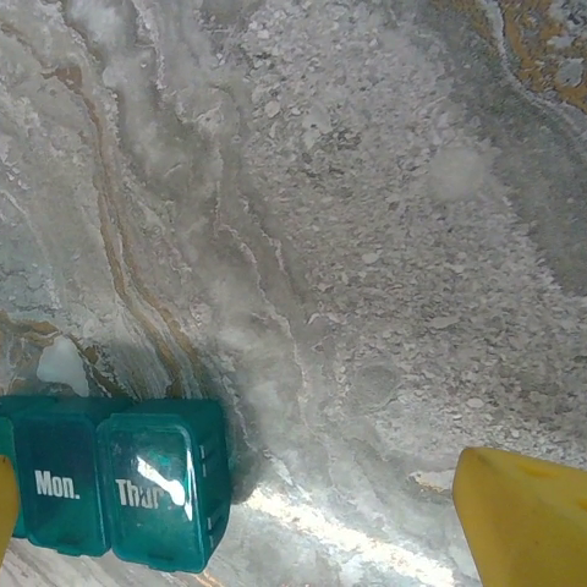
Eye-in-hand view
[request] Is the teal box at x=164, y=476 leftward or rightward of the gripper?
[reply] left
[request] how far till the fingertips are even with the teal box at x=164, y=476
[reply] 1.8 centimetres
